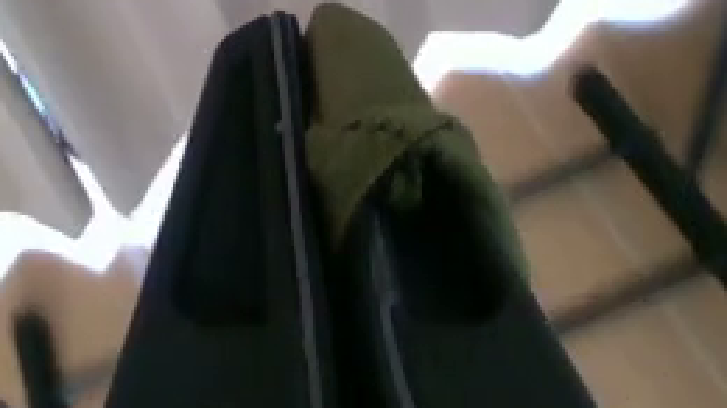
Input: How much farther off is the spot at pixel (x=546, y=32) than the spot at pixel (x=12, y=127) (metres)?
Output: The spot at pixel (x=546, y=32) is farther by 0.272 m.
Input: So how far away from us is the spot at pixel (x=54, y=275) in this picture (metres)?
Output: Close to 1.083 m.
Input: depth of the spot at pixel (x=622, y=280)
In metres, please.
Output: 1.043 m from the camera.
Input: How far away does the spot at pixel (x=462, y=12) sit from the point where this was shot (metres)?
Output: It's roughly 1.092 m from the lens.
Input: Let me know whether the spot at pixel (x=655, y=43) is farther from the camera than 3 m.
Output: No
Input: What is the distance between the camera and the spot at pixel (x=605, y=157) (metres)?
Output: Depth: 1.110 m.
